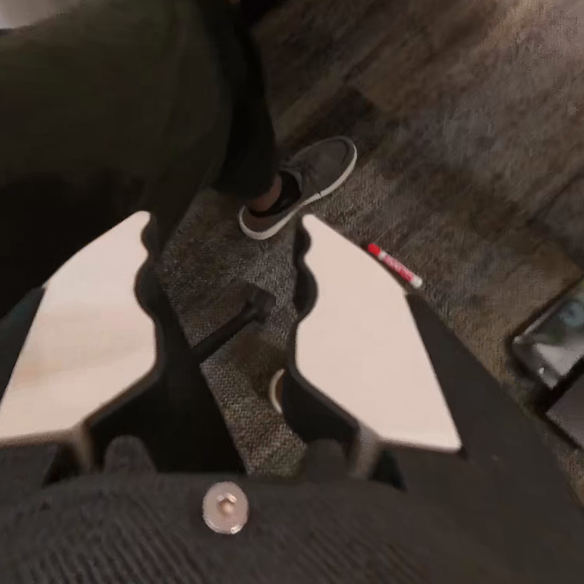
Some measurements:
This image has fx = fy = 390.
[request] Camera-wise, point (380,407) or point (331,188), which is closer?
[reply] point (380,407)
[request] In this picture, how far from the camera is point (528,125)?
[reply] 866mm
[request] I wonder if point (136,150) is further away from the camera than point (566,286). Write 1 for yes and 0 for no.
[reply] 0
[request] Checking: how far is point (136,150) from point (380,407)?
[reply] 228mm
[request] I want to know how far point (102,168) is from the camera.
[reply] 217mm
